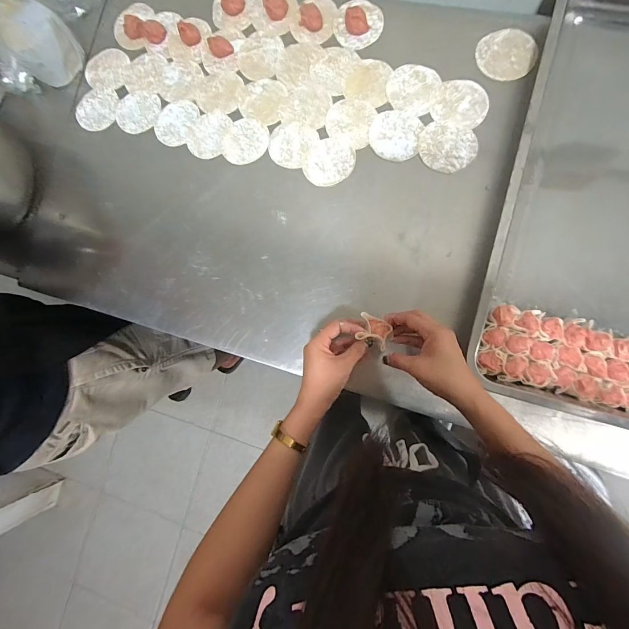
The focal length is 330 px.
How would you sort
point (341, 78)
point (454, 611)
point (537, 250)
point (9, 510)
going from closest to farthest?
1. point (454, 611)
2. point (537, 250)
3. point (341, 78)
4. point (9, 510)

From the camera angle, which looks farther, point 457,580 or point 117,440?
point 117,440

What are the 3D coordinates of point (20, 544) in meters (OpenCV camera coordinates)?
(-1.142, 0.894, 1.271)

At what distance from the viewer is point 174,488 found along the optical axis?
1.261 meters

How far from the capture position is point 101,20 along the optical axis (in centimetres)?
60.3

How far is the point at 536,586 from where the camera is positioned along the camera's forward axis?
15.8 cm

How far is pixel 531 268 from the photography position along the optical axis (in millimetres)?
450

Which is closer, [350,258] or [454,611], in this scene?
[454,611]

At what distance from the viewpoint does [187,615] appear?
0.266m

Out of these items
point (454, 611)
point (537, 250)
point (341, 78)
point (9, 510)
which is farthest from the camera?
point (9, 510)

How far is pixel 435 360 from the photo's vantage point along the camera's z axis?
36.9 centimetres

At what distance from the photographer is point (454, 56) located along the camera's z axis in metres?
0.493

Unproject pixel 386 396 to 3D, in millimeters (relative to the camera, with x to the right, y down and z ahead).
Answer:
(105, 120, 479)

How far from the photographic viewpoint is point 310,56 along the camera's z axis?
1.722 ft

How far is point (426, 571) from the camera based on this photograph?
17.0 centimetres

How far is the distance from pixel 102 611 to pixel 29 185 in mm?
1592

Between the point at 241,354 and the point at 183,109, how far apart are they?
42.4 cm

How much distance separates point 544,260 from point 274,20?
0.564 meters

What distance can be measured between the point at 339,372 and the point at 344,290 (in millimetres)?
143

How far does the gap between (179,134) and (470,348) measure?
563mm

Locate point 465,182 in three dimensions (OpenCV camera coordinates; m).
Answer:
(0.221, -0.193, 0.479)

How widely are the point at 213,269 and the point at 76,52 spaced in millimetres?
455
